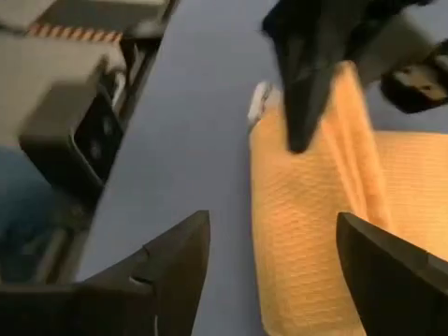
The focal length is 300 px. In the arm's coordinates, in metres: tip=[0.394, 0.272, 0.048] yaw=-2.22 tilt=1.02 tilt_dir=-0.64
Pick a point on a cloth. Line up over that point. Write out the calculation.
Cloth: pixel (446, 188)
Where the gripper would land: (269, 258)
Offset right in the image ≈ 0.117 m
Offset up in the image ≈ 0.056 m
Image right, in the arm's axes = (cos(yaw), sin(yaw)) = (cos(-2.22), sin(-2.22)) = (-0.605, -0.797)
Image up, in the arm's axes = (-sin(yaw), cos(yaw)) = (0.797, -0.605)
Move = offset right × image right + offset up × image up = 0.117 × (-0.605, -0.797) + 0.056 × (0.797, -0.605) = (-0.026, -0.127) m
Target = tip + move = (0.394, 0.272) + (-0.026, -0.127) = (0.368, 0.145) m
Distance to move = √((-0.026)² + (-0.127)²) = 0.130 m
Lined up to begin with (within 0.02 m)? 0.130 ≥ 0.02, so no
